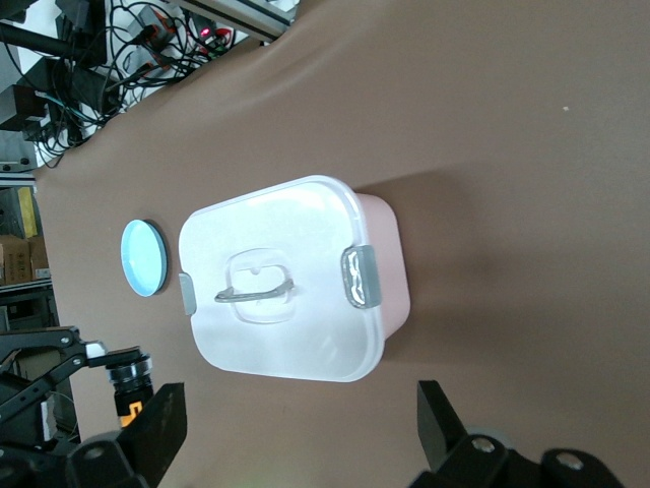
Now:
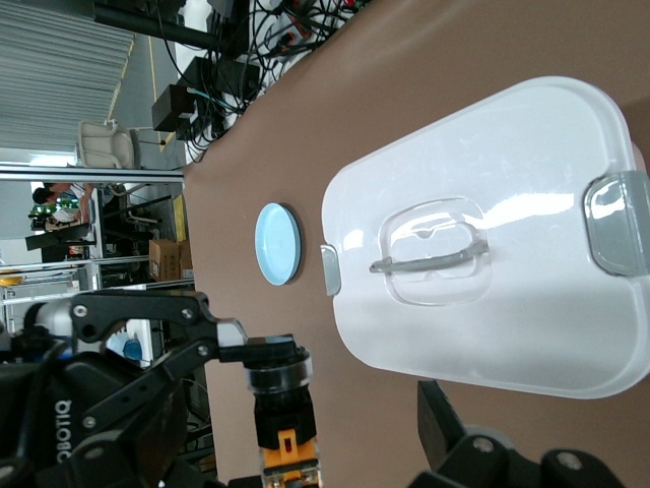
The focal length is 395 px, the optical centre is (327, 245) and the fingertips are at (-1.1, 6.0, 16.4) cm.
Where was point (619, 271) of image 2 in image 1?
[359, 306]
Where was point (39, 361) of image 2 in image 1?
out of view
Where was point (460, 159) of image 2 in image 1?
[275, 221]
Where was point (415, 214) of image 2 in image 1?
[249, 255]
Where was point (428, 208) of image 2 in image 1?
[256, 253]
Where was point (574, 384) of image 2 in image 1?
[339, 373]
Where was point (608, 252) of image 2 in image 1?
[354, 294]
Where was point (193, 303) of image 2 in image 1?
[69, 333]
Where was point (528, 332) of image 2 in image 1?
[316, 342]
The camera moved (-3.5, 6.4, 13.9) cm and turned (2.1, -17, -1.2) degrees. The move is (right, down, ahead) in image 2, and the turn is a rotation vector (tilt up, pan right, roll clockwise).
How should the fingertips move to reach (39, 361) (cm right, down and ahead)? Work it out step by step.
Same point in image 1: out of view, so can't triangulate
Estimated depth ≈ 23.5 cm
Right of the camera ≈ -17.4 cm
Down from the camera ≈ 7.0 cm
From the fingertips = (right, down, depth) − fingertips = (-17.4, 7.0, 23.5) − (-1.1, 6.0, 16.4) = (-16.3, 1.0, 7.1) cm
Between the fingers? no
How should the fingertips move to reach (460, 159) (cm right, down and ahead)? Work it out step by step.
Same point in image 1: (275, 221)
Lens distortion: small
Without the rotation = (275, 221) rotated by (-2.1, 17, 1.2) degrees = (393, 236)
Shift in y = 236 − 159 = 77 px
Pixels from centre = 236 − 245 = -9 px
Depth = (focal length × move down − pixels from centre × move ahead) / shift = (395 × 6.4 − (-9) × 13.9) / 77 = (2528 − (-125.1)) / 77 = 2653.1 / 77 = 34.5 cm
Right of the camera = (x − centre x) × depth / focal length = (460 − 327) × 34.5 / 395 = 11.6 cm
Down from the camera = (y − centre y) × depth / focal length = (159 − 245) × 34.5 / 395 = -7.5 cm
From the fingertips = (right, down, depth) − fingertips = (11.6, -7.5, 34.5) − (-1.1, 6.0, 16.4) = (12.7, -13.5, 18.1) cm
Between the fingers? no
